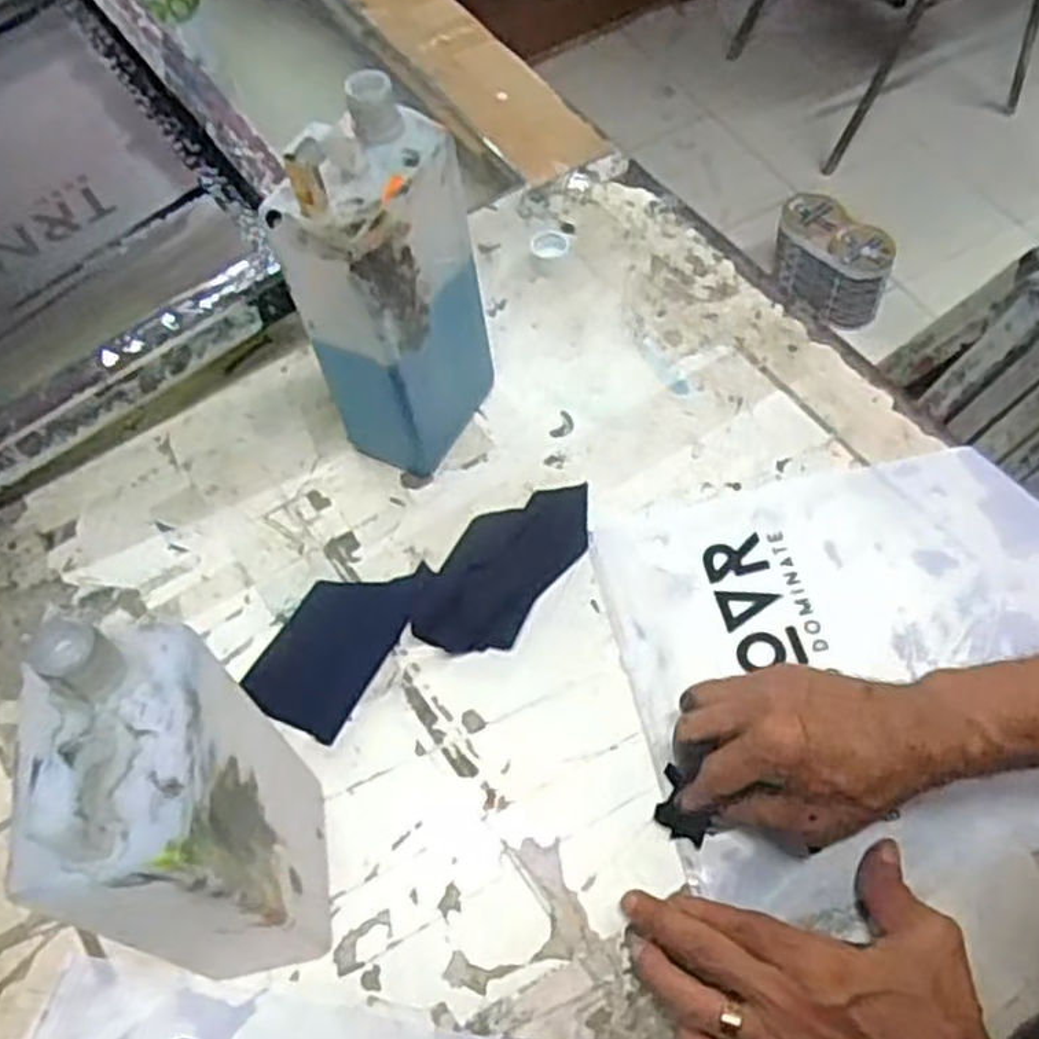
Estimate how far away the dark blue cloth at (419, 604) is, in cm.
56.3
